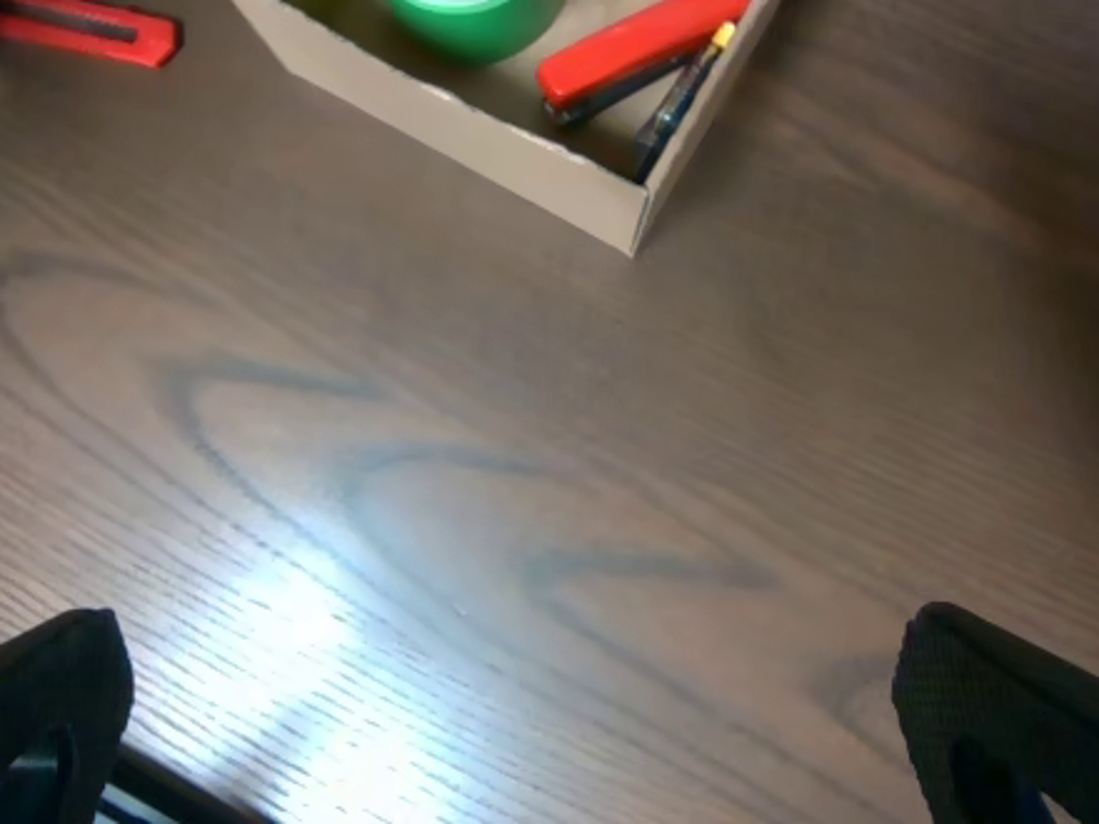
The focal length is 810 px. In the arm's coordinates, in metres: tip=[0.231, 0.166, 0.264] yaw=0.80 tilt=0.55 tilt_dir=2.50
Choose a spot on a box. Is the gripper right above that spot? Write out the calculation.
Box: at (443, 116)
Going straight down, the gripper lands at: (557, 517)
Offset right in the picture: about -0.043 m
Offset up in the picture: about 0.156 m
Picture right, in the arm's axes = (cos(yaw), sin(yaw)) = (cos(0.80), sin(0.80)) = (0.697, 0.717)
Picture up, in the arm's axes = (-sin(yaw), cos(yaw)) = (-0.717, 0.697)
Move = offset right * picture right + offset up * picture up = -0.043 * (0.697, 0.717) + 0.156 * (-0.717, 0.697) = (-0.142, 0.078) m
Target = tip + move = (0.231, 0.166) + (-0.142, 0.078) = (0.089, 0.244) m
Distance to move = sqrt((-0.142)^2 + 0.078^2) = 0.162 m
Lined up (within 0.02 m)? 0.162 >= 0.02, so no
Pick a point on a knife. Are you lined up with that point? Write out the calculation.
Knife: at (68, 28)
Going straight down, the gripper lands at: (557, 517)
Offset right in the picture: about -0.243 m
Offset up in the picture: about 0.236 m
Picture right, in the arm's axes = (cos(yaw), sin(yaw)) = (cos(0.80), sin(0.80)) = (0.697, 0.717)
Picture up, in the arm's axes = (-sin(yaw), cos(yaw)) = (-0.717, 0.697)
Move = offset right * picture right + offset up * picture up = -0.243 * (0.697, 0.717) + 0.236 * (-0.717, 0.697) = (-0.339, -0.010) m
Target = tip + move = (0.231, 0.166) + (-0.339, -0.010) = (-0.108, 0.156) m
Distance to move = sqrt((-0.339)^2 + (-0.010)^2) = 0.339 m
Lined up (within 0.02 m)? 0.339 >= 0.02, so no
